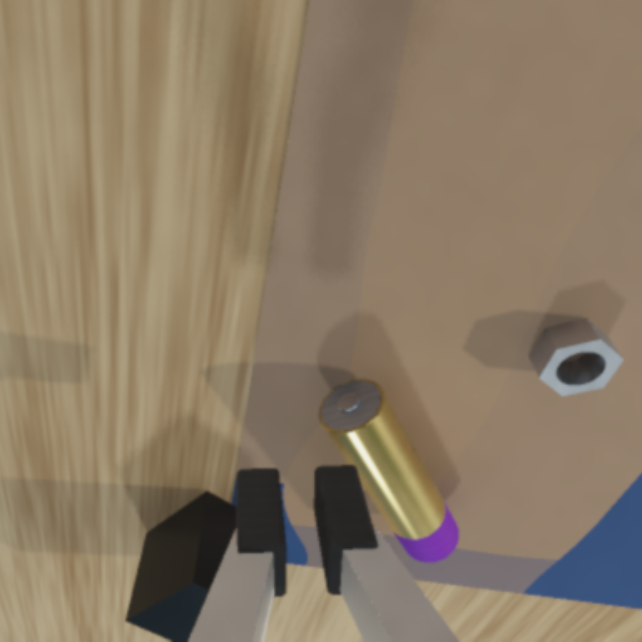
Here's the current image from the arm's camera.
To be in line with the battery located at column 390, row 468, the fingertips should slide 1 inch to the right.
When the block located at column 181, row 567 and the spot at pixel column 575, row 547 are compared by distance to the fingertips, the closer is the block located at column 181, row 567.
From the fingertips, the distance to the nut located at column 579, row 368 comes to 3 inches.
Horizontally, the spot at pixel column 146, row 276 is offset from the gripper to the left.
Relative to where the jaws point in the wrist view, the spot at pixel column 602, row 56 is 4 inches up.
